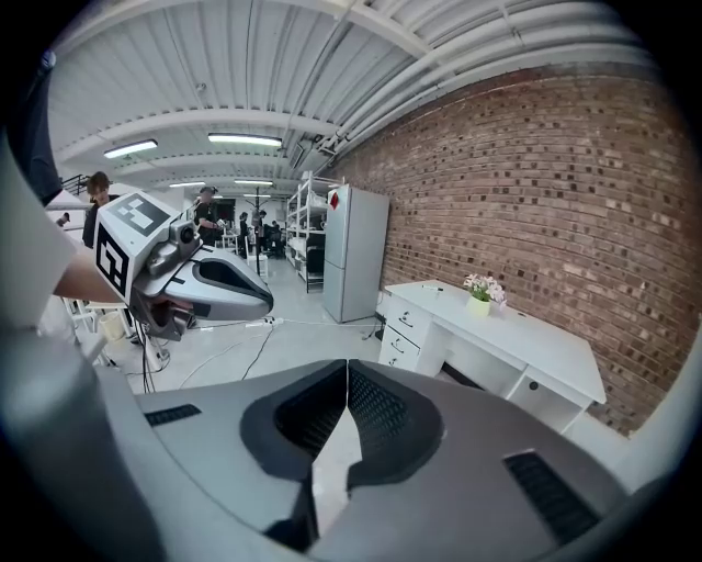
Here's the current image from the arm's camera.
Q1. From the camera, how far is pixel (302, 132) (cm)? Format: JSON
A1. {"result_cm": 260.7}

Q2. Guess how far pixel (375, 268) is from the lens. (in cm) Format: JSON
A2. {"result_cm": 205.5}

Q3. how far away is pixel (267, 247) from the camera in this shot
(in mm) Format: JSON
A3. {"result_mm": 4945}

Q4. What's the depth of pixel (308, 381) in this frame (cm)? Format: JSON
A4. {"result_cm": 7.5}

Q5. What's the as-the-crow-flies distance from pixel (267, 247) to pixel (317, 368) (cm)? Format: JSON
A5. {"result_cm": 561.8}

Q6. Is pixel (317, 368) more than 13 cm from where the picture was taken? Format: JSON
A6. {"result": false}

